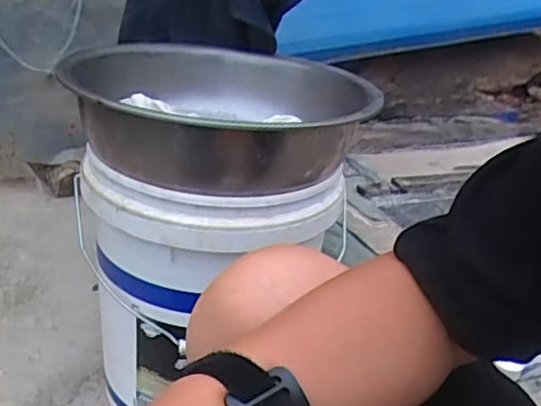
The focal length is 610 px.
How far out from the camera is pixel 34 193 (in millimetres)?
1393

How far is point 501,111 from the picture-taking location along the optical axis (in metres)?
1.939

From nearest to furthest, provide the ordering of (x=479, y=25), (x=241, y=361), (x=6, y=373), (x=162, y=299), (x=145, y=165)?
(x=241, y=361)
(x=145, y=165)
(x=162, y=299)
(x=6, y=373)
(x=479, y=25)

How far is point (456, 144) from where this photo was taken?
5.196ft

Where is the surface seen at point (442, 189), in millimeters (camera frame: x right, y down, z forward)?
(358, -29, 1304)

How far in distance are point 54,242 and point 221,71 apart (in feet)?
1.803

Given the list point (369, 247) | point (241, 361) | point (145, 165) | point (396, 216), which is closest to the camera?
point (241, 361)

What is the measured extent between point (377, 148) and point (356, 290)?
117.6 cm

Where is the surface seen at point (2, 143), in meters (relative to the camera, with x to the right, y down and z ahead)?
(-0.611, -0.137, 1.364)

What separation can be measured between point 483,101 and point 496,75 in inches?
3.56

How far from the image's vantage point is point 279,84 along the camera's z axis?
849 mm

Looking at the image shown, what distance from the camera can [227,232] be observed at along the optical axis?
618 millimetres

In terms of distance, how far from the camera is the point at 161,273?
2.164 ft

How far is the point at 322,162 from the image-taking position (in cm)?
64.9

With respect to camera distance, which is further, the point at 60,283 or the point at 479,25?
the point at 479,25

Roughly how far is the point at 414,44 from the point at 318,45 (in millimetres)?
302

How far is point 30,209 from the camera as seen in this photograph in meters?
1.323

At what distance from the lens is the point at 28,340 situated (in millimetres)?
940

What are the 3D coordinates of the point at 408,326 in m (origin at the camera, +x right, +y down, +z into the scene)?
(0.073, 0.065, 0.329)

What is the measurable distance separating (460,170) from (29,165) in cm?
99.9

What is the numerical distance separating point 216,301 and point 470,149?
1284mm

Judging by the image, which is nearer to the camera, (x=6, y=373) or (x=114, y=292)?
(x=114, y=292)

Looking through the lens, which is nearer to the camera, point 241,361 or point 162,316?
point 241,361
